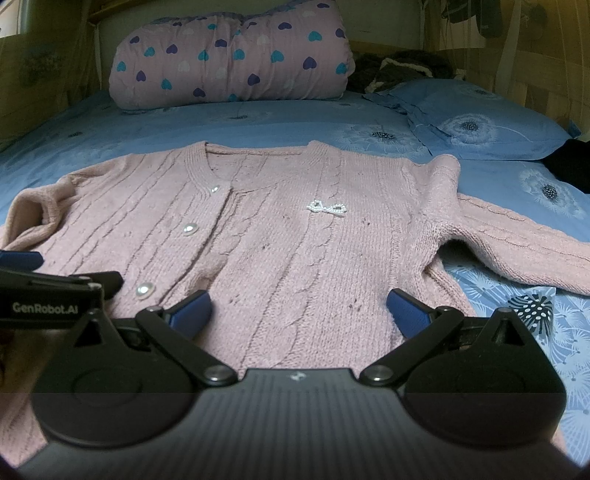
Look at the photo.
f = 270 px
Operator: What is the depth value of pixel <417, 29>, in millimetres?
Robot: Roughly 1079 millimetres.
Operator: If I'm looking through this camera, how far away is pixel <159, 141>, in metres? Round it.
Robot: The camera is 0.46 metres from pixel <159, 141>.
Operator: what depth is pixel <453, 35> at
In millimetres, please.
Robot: Approximately 905 millimetres.
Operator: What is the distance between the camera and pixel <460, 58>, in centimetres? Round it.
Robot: It's roughly 87 centimetres from the lens.
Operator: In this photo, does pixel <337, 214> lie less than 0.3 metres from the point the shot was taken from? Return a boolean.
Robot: true
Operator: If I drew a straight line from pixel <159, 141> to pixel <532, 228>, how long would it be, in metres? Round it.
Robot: It's about 0.59 metres.
